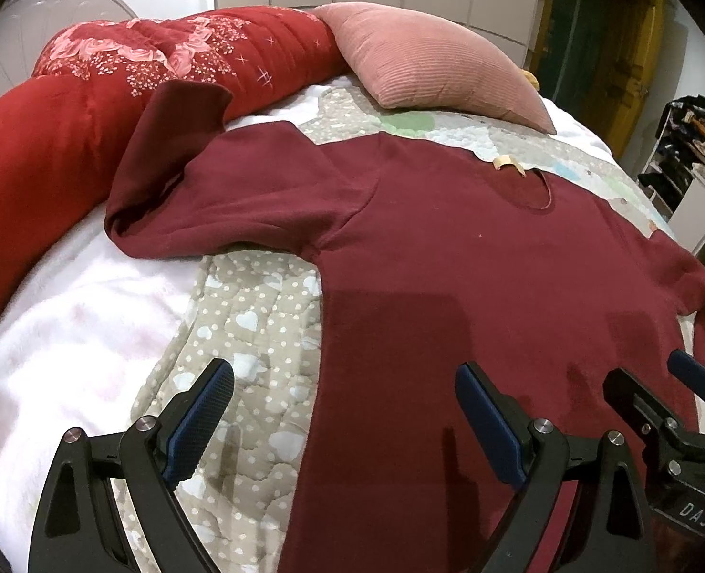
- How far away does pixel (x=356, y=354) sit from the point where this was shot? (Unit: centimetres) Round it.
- Pixel (x=356, y=354) has a depth from the camera of 14 cm.
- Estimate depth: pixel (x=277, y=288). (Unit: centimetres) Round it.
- The camera sees pixel (x=277, y=288) at a depth of 17 cm.
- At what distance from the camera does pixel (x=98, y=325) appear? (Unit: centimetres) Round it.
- Measured from the camera, pixel (x=98, y=325) is 13 cm away.
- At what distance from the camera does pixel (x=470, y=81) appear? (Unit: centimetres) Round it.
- Seen from the camera, pixel (x=470, y=81) lies at a depth of 34 cm.
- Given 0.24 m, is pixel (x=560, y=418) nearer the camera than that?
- yes
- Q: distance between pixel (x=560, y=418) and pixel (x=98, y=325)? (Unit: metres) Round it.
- Taking depth into account, pixel (x=560, y=418) and pixel (x=98, y=325) are 0.28 m apart.
